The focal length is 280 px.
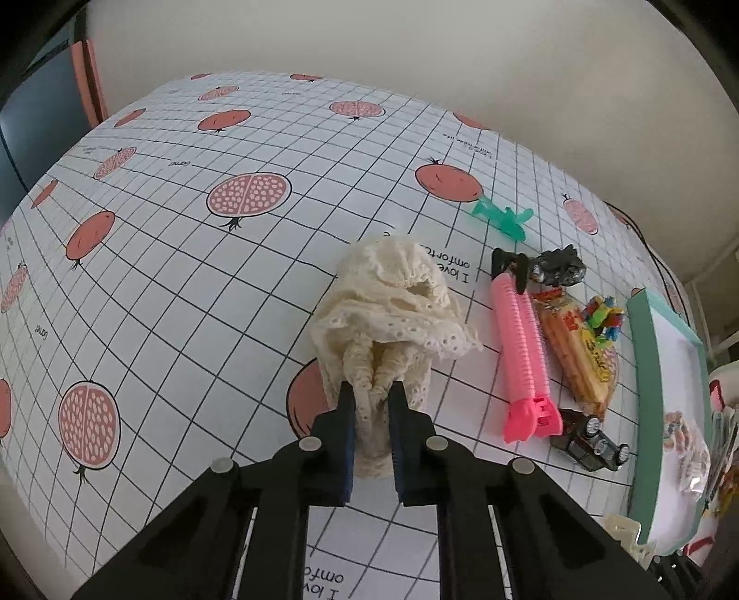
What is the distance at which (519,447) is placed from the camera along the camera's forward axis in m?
0.141

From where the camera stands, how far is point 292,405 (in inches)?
5.38

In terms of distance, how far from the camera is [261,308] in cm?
15.8

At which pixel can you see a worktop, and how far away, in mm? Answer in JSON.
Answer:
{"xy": [185, 286], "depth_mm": 156}

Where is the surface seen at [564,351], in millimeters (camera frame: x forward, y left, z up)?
(152, -127, -21)

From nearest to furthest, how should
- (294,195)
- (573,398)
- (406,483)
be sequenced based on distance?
1. (406,483)
2. (573,398)
3. (294,195)

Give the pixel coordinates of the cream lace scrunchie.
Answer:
[393,319]

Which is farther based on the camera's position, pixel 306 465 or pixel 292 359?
pixel 292 359

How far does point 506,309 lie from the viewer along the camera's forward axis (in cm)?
16.0

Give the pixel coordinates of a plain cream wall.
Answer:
[416, 56]

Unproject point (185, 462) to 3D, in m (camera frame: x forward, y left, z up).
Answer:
(0.112, 0.096, -0.075)

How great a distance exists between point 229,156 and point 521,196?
30.4cm

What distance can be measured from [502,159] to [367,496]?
373 millimetres

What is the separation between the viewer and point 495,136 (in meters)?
0.322

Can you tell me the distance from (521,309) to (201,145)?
33.9 centimetres

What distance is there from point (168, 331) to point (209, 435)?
0.226ft

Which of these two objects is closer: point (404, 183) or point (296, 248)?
point (296, 248)

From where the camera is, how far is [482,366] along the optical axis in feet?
0.528

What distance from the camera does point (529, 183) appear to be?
0.273 m

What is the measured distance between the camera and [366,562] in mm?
104
